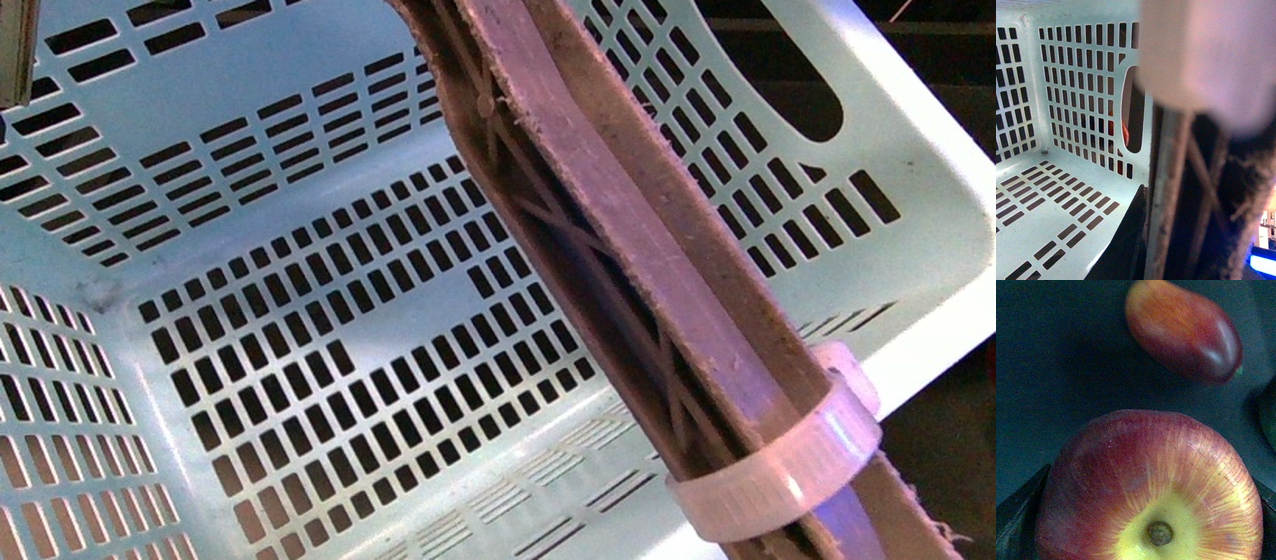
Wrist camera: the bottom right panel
Along the approach axis only, how far from the fingertips to the oblong orange-red fruit seen at (1184, 329)? Measure in mm.

Roughly 112 mm.

Exercise: find the lateral displacement from the fingertips to the oblong orange-red fruit seen at (1184, 329). Measure in mm.

39 mm to the right.

What is the vertical displacement of the oblong orange-red fruit seen at (1184, 329) from the gripper axis in the gripper's own frame? Measure in mm.

41 mm up.

